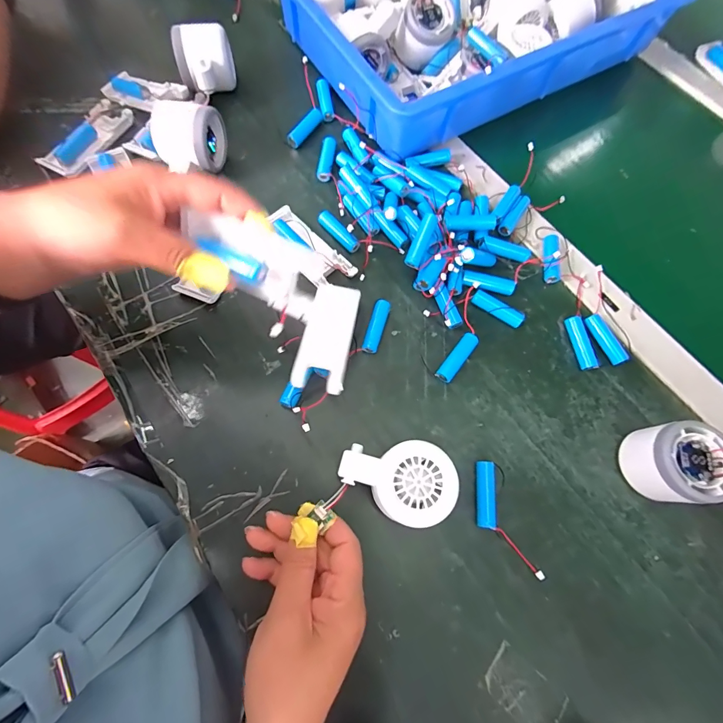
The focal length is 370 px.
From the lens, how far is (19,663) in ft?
0.557

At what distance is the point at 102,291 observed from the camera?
34.7 cm

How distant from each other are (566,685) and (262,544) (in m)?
0.239

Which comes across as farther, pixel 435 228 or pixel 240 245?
pixel 435 228

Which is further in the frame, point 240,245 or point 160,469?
point 160,469

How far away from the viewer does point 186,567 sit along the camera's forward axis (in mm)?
281

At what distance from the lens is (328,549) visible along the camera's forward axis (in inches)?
10.31

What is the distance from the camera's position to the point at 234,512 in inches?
11.59

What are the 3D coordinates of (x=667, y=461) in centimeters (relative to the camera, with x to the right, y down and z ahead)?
(22.7, 7.4, 27.6)

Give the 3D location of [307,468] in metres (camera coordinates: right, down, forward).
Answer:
(-0.045, 0.090, 0.310)

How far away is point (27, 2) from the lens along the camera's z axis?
1.465 feet

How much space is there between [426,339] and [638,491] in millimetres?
218

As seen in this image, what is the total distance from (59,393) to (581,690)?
1260mm

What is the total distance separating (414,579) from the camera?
0.287 meters

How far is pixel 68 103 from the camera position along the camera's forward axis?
1.371 feet

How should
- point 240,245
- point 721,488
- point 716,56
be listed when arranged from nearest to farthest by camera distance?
point 240,245 → point 721,488 → point 716,56

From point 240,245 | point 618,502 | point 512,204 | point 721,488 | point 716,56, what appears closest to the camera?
point 240,245

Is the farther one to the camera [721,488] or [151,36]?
[151,36]

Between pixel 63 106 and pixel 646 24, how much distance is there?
67.1 centimetres

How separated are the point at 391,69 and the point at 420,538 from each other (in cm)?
49.5

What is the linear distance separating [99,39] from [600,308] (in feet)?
2.297

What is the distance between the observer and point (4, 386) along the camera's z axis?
3.320 feet

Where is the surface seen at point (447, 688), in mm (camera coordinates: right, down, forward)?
(61, 231, 262)
